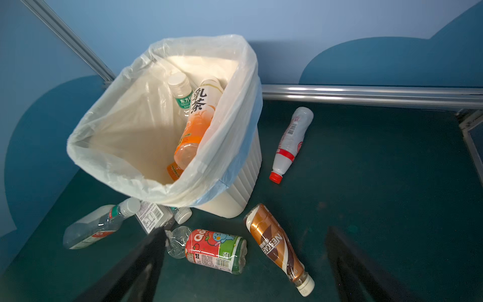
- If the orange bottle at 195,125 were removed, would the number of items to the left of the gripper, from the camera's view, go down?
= yes
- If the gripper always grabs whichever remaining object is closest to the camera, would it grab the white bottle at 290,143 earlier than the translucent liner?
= no
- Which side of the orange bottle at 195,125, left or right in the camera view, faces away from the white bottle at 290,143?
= left
